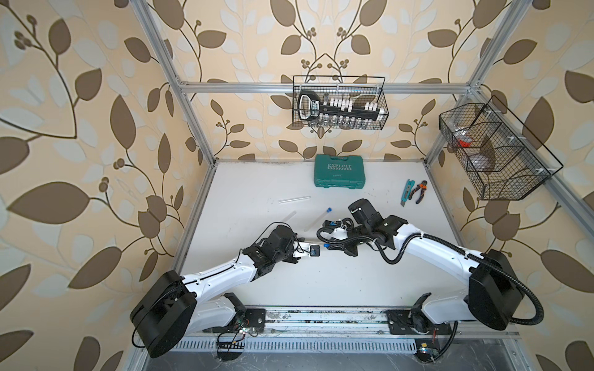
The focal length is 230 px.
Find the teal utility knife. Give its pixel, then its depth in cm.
(409, 185), 111.2 cm
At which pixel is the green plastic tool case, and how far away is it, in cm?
(352, 175), 111.0 cm
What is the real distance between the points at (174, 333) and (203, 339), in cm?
38.9
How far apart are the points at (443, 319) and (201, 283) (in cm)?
60.6
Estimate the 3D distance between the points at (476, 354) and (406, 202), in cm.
57.2
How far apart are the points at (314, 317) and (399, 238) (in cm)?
42.4
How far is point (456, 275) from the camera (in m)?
0.472
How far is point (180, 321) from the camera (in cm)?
41.3
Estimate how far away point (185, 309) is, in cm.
41.1
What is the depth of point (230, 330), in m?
0.678
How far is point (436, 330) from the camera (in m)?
0.735
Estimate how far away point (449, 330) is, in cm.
73.6
